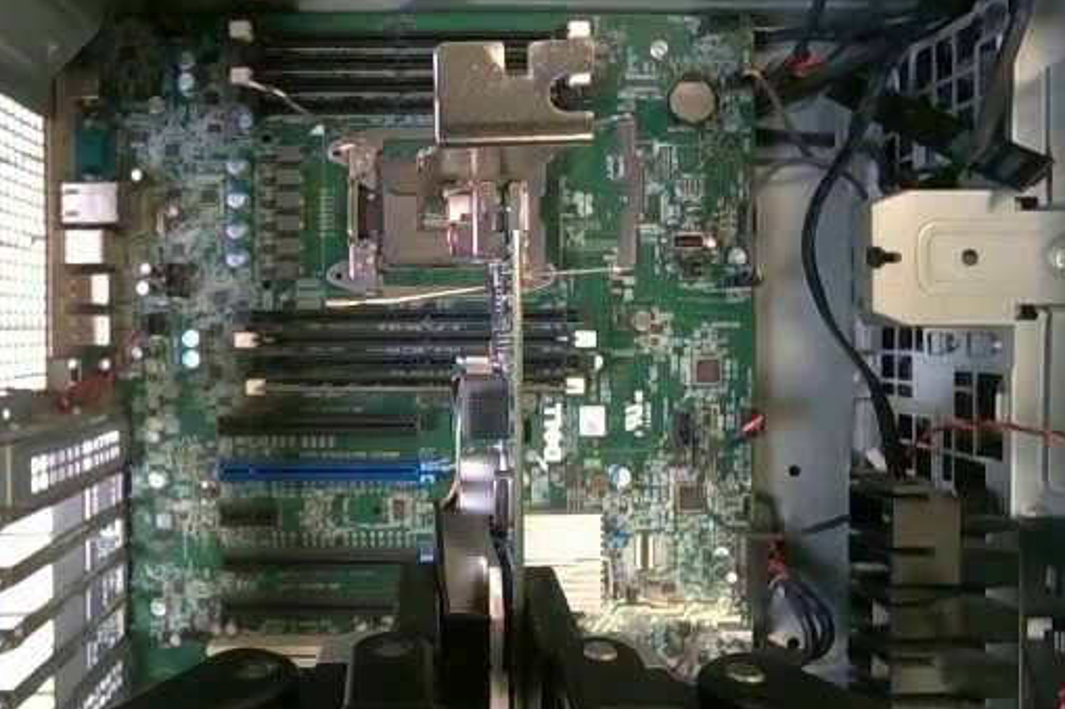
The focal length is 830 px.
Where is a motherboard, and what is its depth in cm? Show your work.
Position in the image: (302, 287)
Endpoints: (120, 349), (753, 342)
Apparent span = √((753 - 120)² + (349 - 342)²) = 633 px
True span ≈ 28.5 cm
Distance from the camera = focal length · true span / apparent span = 830 · 28.5 / 633 = 37.4 cm
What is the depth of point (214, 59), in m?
0.37
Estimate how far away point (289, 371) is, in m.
0.37
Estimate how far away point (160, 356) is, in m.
0.37
